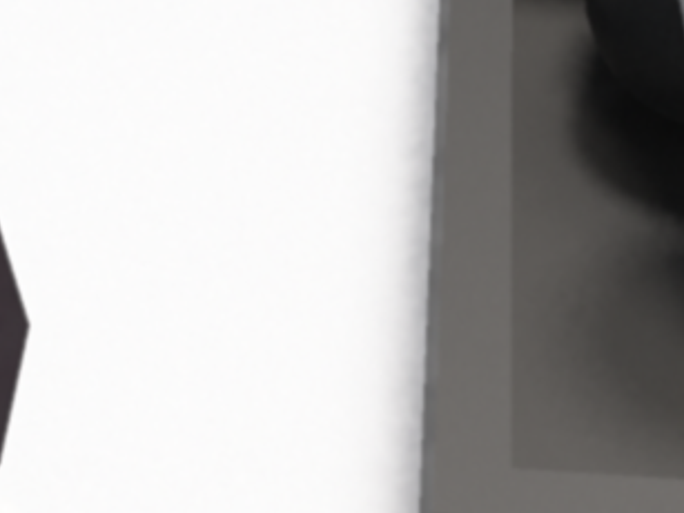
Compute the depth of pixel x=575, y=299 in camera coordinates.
Looks like 61.3 centimetres.

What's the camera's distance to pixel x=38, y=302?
60.9 centimetres.

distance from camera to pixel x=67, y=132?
Approximately 65.9 centimetres.

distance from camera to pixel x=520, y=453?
Approximately 57.3 centimetres.

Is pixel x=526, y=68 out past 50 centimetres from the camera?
yes

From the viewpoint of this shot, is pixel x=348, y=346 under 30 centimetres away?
no

